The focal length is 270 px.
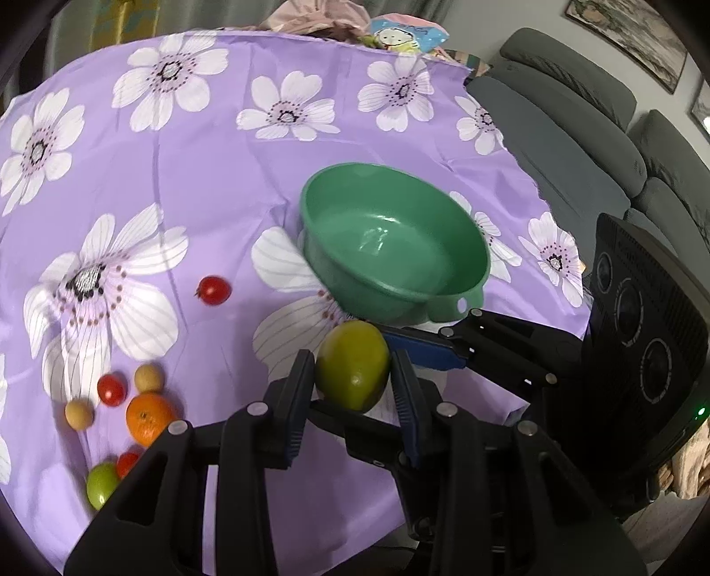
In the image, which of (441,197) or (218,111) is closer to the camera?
(441,197)

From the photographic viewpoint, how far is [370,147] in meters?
0.530

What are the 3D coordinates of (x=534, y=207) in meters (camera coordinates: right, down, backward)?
(0.450, -0.209, -0.559)

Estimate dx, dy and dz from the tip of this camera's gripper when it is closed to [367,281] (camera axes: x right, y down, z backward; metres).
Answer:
(0.008, -0.041, -0.068)

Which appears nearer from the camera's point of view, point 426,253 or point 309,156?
point 426,253

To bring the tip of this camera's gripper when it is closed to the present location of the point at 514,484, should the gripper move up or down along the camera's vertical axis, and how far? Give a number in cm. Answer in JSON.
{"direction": "down", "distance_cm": 1.9}

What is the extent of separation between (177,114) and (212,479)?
0.583 meters

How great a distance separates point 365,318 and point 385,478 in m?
0.141

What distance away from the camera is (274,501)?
5.82 inches

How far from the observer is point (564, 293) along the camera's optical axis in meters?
0.468

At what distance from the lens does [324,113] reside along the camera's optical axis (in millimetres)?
560

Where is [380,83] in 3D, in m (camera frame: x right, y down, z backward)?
(0.061, -0.528, -0.545)

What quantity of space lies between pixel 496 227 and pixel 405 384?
549 millimetres

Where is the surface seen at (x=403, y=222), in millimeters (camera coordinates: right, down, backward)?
(64, -92, -360)

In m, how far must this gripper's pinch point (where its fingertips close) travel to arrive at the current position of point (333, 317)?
0.098

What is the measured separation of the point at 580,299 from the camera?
46.9 centimetres

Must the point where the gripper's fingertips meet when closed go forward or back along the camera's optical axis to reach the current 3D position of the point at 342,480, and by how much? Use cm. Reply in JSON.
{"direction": "forward", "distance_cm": 3.8}

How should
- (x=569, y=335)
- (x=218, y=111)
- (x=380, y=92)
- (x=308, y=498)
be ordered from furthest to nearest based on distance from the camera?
1. (x=380, y=92)
2. (x=218, y=111)
3. (x=308, y=498)
4. (x=569, y=335)

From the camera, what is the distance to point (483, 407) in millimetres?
245

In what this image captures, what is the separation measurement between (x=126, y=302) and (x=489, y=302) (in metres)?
0.431

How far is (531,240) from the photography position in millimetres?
579

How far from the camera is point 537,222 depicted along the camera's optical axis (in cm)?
57.3

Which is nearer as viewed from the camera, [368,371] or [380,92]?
[368,371]

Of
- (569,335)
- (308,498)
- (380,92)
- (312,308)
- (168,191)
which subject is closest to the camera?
(569,335)

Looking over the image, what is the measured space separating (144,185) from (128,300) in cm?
20.3

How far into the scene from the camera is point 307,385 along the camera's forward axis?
0.098 meters

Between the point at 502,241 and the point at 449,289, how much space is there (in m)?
0.293
